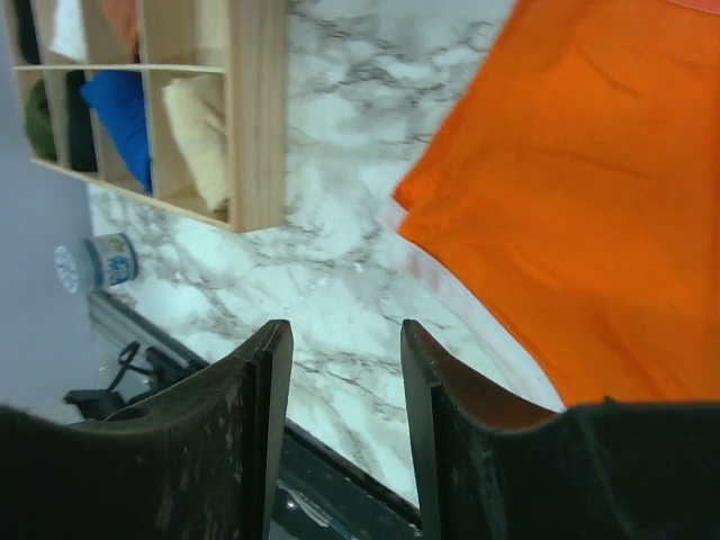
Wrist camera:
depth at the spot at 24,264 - 62 cm.
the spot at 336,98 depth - 30 cm.
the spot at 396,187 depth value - 28 cm.
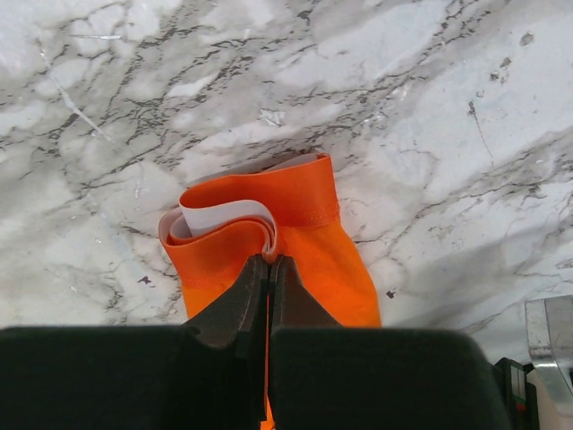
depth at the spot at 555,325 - 16 cm.
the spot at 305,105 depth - 16 cm.
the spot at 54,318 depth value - 20 cm.
